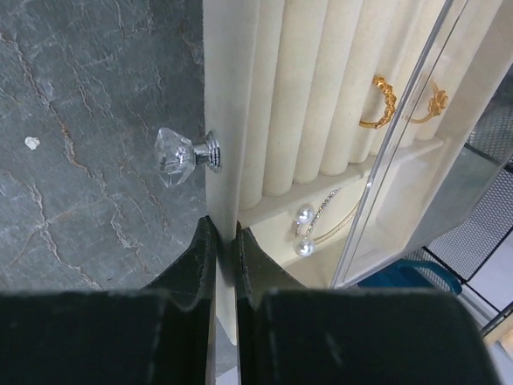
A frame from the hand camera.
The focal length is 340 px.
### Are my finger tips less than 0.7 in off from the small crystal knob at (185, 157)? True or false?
false

